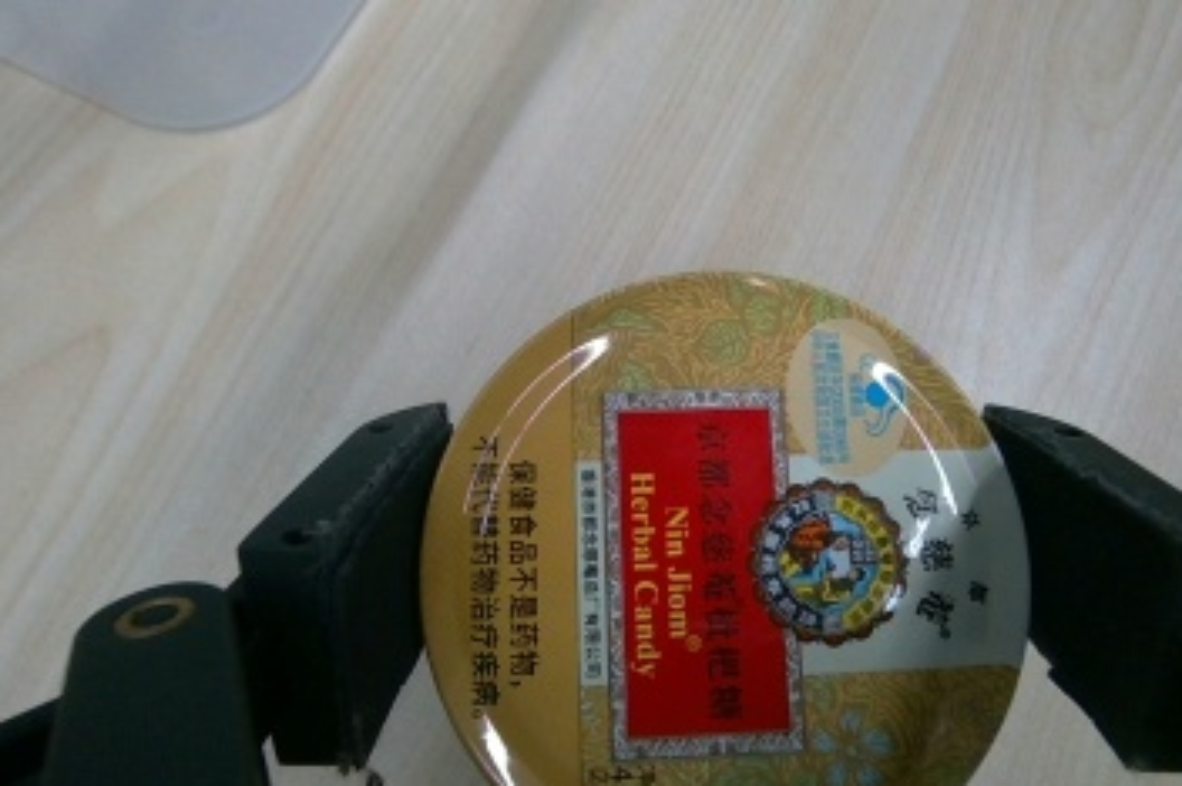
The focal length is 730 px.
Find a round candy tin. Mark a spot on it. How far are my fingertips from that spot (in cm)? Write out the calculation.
Where the fingertips would meet: at (710, 451), depth ≈ 11.4 cm
Round candy tin: at (723, 562), depth ≈ 7.3 cm
Ahead = object depth − fingertip depth = 7.3 − 11.4 = -4.1 cm
Right of the fingertips ≈ -0.2 cm
Down from the fingertips ≈ 0.8 cm
Total distance = √(ahead² + right² + down²) = √((-4.1)² + (-0.2)² + 0.8²) = 4.2 cm
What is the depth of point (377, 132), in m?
0.156
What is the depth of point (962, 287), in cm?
15.4
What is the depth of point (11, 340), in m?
0.141
